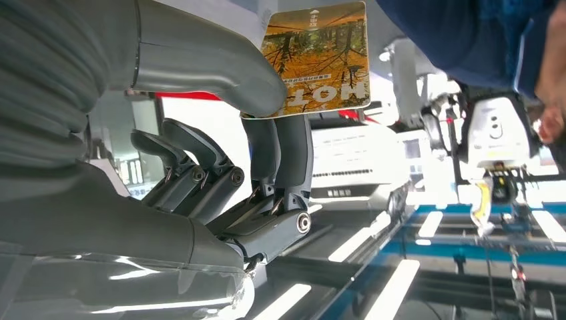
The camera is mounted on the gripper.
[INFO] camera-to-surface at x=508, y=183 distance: 1.48 meters
